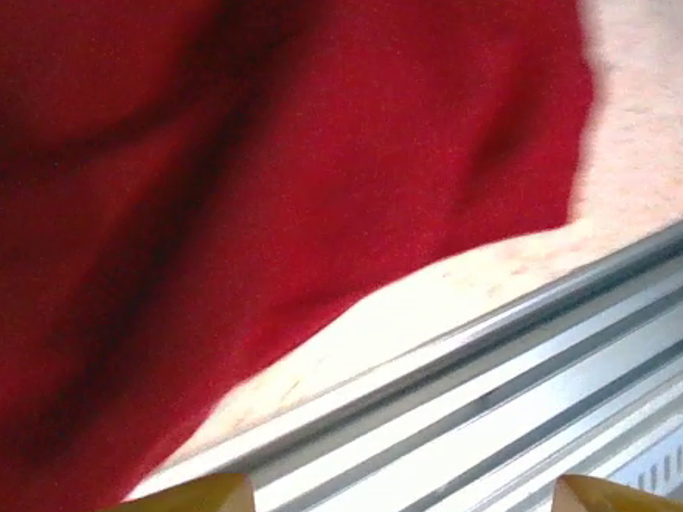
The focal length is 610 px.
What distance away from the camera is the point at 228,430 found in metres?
0.19

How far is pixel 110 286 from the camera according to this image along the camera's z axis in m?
0.17

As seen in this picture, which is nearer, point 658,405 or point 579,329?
point 579,329

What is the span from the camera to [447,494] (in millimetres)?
237

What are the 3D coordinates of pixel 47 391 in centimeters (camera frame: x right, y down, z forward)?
(-7.7, 3.6, 16.4)

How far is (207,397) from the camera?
17.9 cm

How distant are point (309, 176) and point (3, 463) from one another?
11.0 centimetres

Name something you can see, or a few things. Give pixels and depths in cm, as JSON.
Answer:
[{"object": "aluminium rail", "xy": [517, 380], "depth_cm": 24.5}]

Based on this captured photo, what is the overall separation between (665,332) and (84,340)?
260 millimetres

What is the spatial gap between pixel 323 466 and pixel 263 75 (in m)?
0.13

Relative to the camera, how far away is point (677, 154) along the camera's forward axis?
26.7cm

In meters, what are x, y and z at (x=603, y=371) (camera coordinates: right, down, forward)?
(0.122, 0.054, 0.269)

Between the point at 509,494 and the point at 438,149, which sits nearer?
the point at 438,149

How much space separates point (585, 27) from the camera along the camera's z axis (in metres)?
0.22

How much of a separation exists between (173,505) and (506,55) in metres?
0.17

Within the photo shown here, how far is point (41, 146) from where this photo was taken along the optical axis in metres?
0.15

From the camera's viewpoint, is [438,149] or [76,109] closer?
[76,109]

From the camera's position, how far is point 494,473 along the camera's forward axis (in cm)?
24.8
